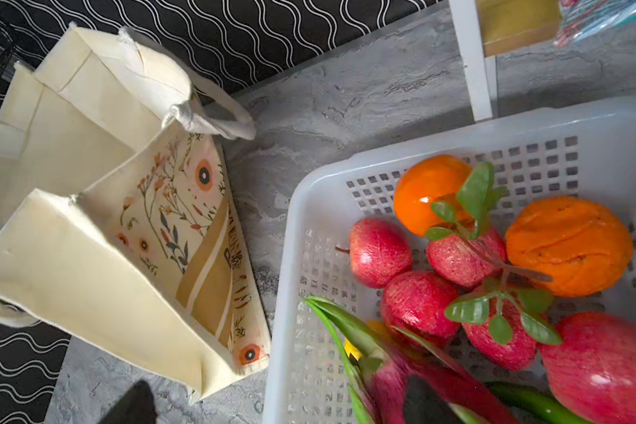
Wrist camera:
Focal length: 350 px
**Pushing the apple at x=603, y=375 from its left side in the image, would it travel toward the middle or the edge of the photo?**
the edge

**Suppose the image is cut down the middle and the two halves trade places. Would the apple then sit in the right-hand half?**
no

